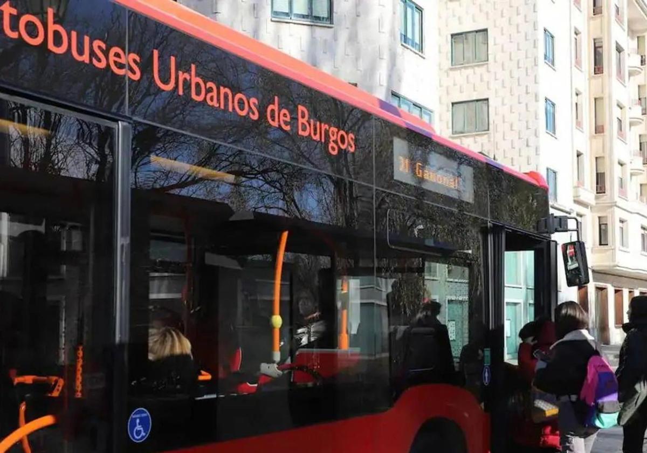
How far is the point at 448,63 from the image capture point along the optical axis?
3309cm

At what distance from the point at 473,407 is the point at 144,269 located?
326 cm

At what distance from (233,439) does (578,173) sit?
36.0 m

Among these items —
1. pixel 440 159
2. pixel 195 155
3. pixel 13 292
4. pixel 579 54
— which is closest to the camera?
pixel 13 292

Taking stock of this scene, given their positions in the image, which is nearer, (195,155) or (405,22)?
(195,155)

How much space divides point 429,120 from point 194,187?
847 inches

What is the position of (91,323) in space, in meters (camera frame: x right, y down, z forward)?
(-0.79, 0.33, 2.76)

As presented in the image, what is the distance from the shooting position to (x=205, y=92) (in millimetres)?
3324

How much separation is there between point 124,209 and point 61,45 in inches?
23.3

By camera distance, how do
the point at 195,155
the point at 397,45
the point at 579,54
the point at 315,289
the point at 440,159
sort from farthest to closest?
the point at 579,54 → the point at 397,45 → the point at 440,159 → the point at 315,289 → the point at 195,155

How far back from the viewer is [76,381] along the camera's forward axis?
8.88ft

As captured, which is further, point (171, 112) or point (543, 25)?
point (543, 25)

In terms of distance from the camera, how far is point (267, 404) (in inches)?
140

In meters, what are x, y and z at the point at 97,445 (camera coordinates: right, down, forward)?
(-0.76, 0.74, 2.72)

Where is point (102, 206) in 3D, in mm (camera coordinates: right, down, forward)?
(-767, -70, 2814)

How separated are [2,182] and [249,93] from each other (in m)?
1.28

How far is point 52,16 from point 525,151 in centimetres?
2975

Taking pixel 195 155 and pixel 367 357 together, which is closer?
pixel 195 155

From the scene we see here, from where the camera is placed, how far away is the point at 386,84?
21.5 meters

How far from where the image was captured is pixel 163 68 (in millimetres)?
3111

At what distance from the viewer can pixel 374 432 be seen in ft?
14.2

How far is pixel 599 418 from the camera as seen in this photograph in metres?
5.31

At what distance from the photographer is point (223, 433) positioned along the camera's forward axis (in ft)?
10.7
